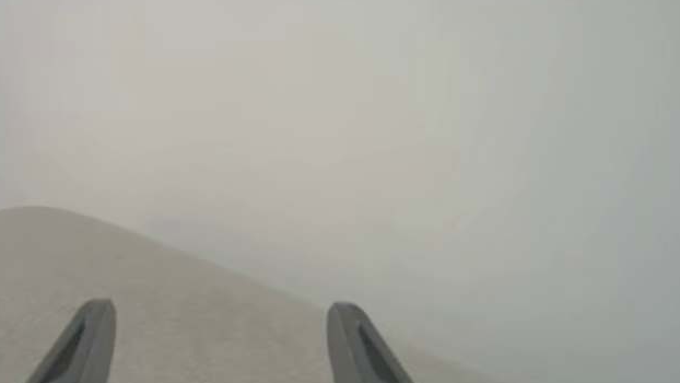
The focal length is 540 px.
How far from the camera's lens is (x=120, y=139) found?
72.4 centimetres

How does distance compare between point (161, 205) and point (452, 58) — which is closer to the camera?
point (452, 58)

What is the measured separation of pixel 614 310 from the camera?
1.840 feet

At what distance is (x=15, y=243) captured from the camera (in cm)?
50.2

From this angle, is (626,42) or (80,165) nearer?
(626,42)

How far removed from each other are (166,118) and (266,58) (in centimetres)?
17.4

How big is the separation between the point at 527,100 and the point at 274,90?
247 millimetres

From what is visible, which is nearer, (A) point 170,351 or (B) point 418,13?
(A) point 170,351

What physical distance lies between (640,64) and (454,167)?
168 millimetres

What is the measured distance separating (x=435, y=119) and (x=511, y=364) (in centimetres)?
27.9

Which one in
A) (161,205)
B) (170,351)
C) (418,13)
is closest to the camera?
(170,351)

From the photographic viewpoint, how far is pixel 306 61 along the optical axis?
0.580 meters

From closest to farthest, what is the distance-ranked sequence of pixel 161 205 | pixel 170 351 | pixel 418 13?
1. pixel 170 351
2. pixel 418 13
3. pixel 161 205

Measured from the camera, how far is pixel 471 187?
57.3 cm

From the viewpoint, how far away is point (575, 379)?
1.955 feet

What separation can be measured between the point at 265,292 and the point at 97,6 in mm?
459

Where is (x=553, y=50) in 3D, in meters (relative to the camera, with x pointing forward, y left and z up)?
(0.499, -0.171, 0.115)

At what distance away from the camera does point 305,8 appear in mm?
558

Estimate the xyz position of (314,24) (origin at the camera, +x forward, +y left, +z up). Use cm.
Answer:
(56.0, 2.7, 16.7)

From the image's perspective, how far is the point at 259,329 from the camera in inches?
16.36

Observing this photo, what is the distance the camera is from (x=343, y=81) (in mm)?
573

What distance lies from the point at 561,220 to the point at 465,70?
16.6cm

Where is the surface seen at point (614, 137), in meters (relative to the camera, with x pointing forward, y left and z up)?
(0.512, -0.225, 0.044)
